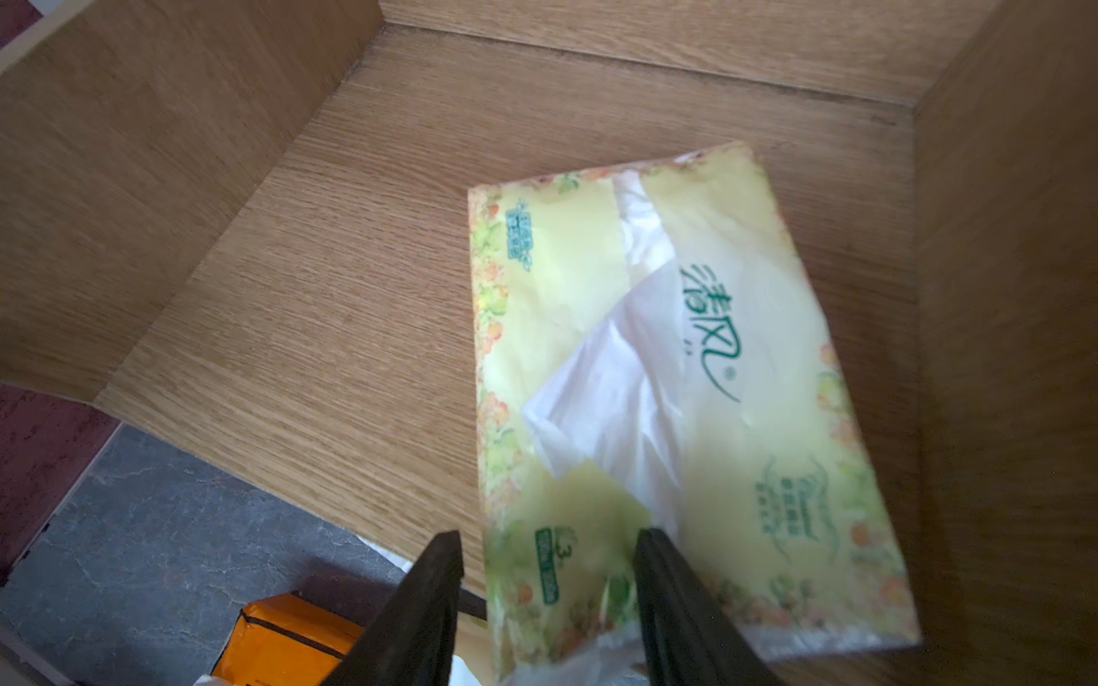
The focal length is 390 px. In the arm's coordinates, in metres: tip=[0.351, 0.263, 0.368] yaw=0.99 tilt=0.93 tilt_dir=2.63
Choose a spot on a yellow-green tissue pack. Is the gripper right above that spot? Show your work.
Yellow-green tissue pack: pixel (684, 369)
Going straight down, the gripper lands at: (544, 555)
Error right in the image ≈ 0.038 m
Error up in the image ≈ 0.042 m
Image right, in the arm's axes = (cos(yaw), sin(yaw)) = (cos(0.99), sin(0.99)) = (0.549, 0.836)
Image up, in the arm's axes = (-sin(yaw), cos(yaw)) = (-0.836, 0.549)
Move = error right × image right + error up × image up = 0.038 × (0.549, 0.836) + 0.042 × (-0.836, 0.549) = (-0.014, 0.055) m
Target = tip + move = (0.351, 0.263) + (-0.014, 0.055) = (0.337, 0.318) m
Distance to move = √((-0.014)² + 0.055²) = 0.057 m
Lined up (within 0.02 m)? 0.057 ≥ 0.02, so no
